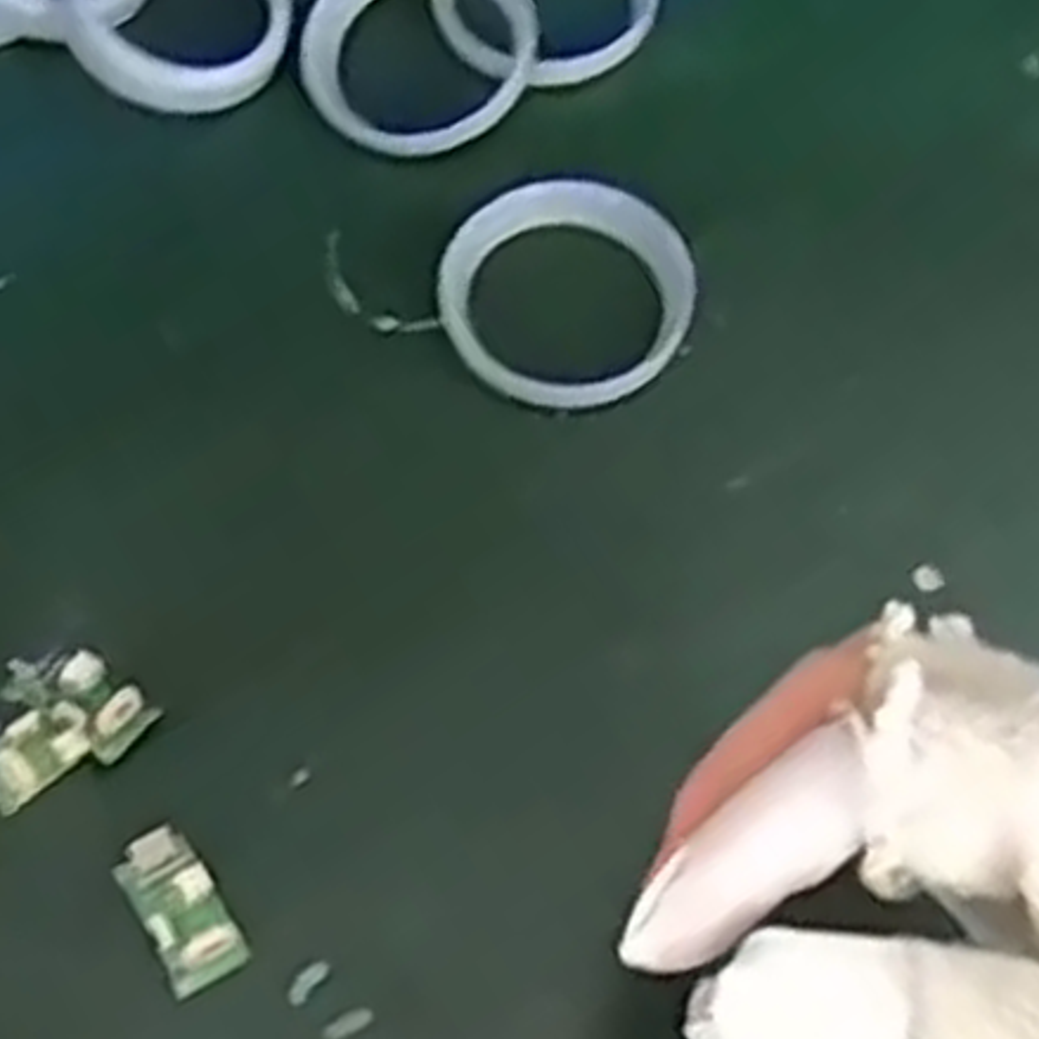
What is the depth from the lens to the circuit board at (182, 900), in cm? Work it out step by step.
Opposite edges: (142, 835), (217, 981)
Real span across the line of sight ~ 3.3 cm
Span in the image = sqrt((217 - 142)**2 + (981 - 835)**2) = 164 px
Focal length ~ 1770 px
Depth = focal length * real span / span in the image = 1770 * 3.3 / 164 = 35.6 cm
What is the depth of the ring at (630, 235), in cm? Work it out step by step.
Opposite edges: (435, 295), (698, 295)
Real span across the line of sight ~ 6.3 cm
Span in the image = 698 - 435 = 263 px
Depth = focal length * real span / span in the image = 1770 * 6.3 / 263 = 42.4 cm
